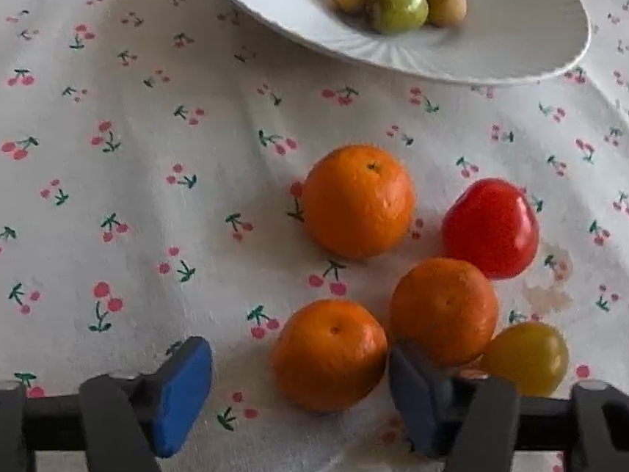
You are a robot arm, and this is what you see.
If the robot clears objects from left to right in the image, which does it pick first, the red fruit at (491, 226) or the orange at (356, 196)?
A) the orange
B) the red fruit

A

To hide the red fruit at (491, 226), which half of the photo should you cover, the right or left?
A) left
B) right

B

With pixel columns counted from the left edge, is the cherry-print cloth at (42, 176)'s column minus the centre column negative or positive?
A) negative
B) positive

A

